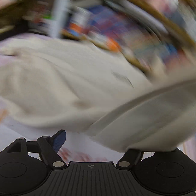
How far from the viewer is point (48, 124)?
0.17 meters

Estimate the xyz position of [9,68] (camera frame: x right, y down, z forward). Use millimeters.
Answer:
(-234, -85, 229)

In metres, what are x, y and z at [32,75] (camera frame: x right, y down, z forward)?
(-0.159, -0.056, 0.240)

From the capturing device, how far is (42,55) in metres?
0.33

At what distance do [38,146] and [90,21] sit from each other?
605 mm

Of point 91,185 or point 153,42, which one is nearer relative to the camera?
point 91,185

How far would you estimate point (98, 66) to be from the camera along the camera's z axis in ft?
1.33

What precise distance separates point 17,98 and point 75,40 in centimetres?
44.1

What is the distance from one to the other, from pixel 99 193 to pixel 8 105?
214 mm

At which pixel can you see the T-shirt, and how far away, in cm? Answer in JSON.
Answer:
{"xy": [61, 84], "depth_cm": 25.4}

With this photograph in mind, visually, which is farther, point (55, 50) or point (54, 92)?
point (55, 50)

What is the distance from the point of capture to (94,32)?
52.7 cm

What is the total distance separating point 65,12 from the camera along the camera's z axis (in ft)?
1.42

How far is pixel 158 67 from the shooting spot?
1.777 feet

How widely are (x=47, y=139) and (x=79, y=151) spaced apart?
9.3 centimetres

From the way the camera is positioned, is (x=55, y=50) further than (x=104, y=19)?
No

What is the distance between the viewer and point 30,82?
22.2 cm

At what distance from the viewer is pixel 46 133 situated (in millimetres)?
163
